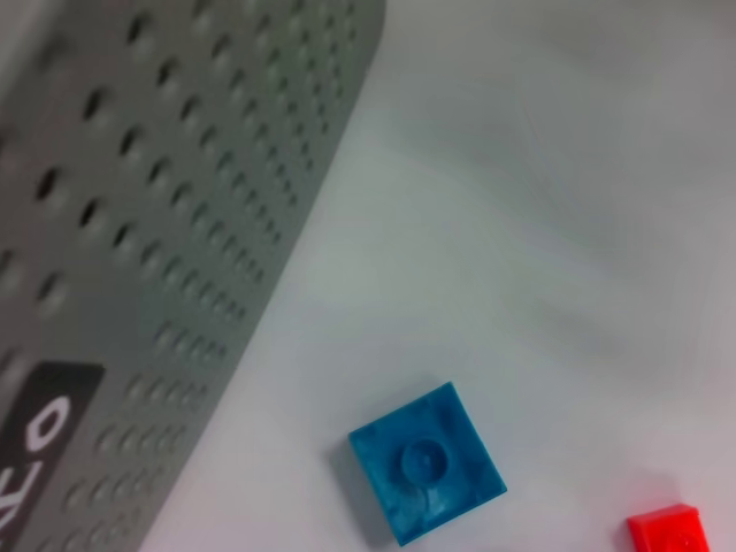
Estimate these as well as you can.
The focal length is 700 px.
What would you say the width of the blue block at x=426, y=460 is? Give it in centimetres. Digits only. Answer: 3.1
